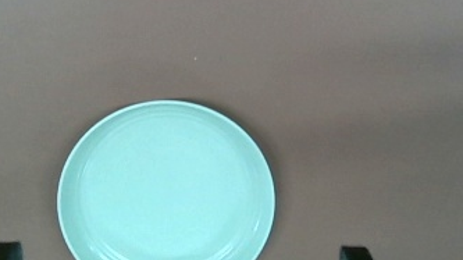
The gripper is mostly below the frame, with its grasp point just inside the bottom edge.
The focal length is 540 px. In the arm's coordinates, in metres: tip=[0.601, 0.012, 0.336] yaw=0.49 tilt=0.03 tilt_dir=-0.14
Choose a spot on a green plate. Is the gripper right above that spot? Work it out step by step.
Green plate: at (164, 202)
Where the gripper would land: (196, 77)
Error right in the picture ≈ -0.032 m
Error up in the picture ≈ -0.119 m
Picture right, in the arm's axes = (cos(yaw), sin(yaw)) = (cos(0.49), sin(0.49)) = (0.882, 0.471)
Picture up, in the arm's axes = (-sin(yaw), cos(yaw)) = (-0.471, 0.882)
Move = error right × picture right + error up × picture up = -0.032 × (0.882, 0.471) + (-0.119) × (-0.471, 0.882) = (0.028, -0.120) m
Target = tip + move = (0.601, 0.012) + (0.028, -0.120) = (0.629, -0.108) m
Length of the move = √(0.028² + (-0.120)²) = 0.123 m
Lined up (within 0.02 m)? 0.123 ≥ 0.02, so no
